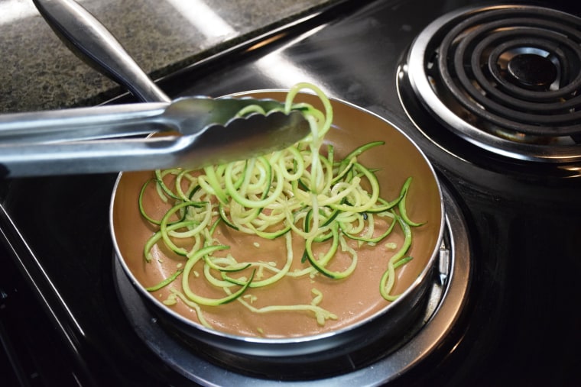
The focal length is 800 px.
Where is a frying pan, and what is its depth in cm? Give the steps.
Pixel: (337, 294)
Opposite edges: (142, 296), (443, 218)
Apparent span = √((443 − 142)² + (296 − 218)²) = 311 px
Actual span ≈ 23.5 cm
Depth = focal length × actual span ÷ apparent span = 800 × 23.5 ÷ 311 = 60.5 cm
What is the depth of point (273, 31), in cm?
76.4
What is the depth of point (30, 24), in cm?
77.3
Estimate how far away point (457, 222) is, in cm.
63.2
